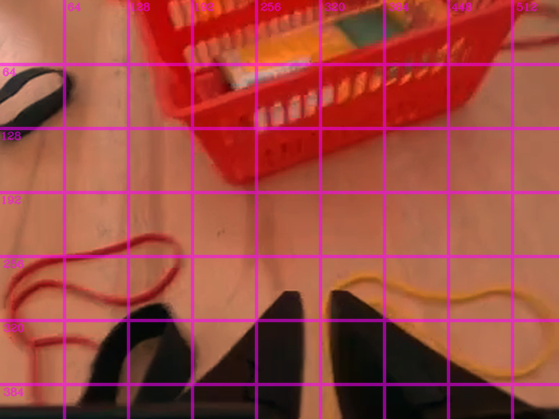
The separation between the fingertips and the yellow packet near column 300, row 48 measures 18 cm.
